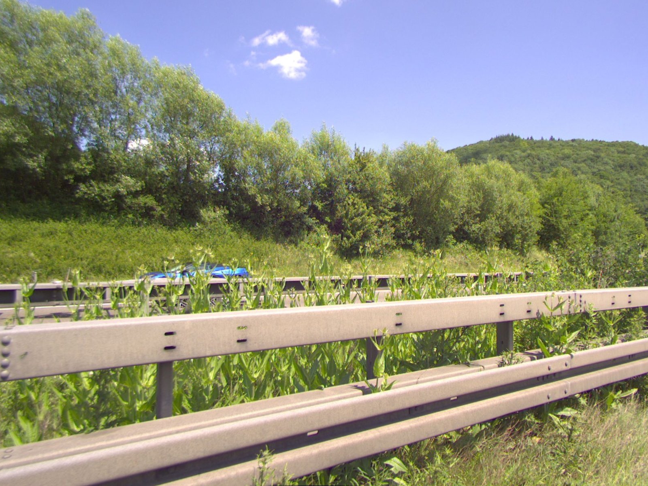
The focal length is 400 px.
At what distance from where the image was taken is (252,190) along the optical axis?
84.9 feet

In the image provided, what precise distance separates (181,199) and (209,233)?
3.04 m

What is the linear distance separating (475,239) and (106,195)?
109ft

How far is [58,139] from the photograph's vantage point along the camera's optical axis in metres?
23.2

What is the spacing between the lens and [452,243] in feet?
120

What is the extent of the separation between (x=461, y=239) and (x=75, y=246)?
3163 cm

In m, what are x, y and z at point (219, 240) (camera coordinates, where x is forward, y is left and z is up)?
(24.47, 6.43, 0.14)

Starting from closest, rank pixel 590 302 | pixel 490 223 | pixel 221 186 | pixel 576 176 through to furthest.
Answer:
1. pixel 590 302
2. pixel 221 186
3. pixel 490 223
4. pixel 576 176

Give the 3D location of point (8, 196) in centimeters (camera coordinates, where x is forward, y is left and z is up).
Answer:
(2133, 1709, 243)

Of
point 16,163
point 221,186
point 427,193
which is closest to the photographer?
point 16,163

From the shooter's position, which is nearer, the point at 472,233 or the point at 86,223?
the point at 86,223

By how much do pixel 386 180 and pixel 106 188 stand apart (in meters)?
21.4

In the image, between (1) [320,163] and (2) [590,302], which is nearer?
(2) [590,302]

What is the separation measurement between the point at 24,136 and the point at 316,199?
59.0ft

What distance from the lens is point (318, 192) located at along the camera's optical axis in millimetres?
30444

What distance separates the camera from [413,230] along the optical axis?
33.8m

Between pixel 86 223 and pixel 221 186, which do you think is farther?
pixel 221 186

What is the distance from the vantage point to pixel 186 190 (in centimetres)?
2724

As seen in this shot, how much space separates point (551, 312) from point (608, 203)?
56.9m

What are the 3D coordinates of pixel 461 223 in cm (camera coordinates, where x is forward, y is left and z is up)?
(3920, -1344, 182)

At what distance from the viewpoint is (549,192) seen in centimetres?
4710

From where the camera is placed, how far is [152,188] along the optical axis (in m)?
25.2

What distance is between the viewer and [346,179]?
3210cm
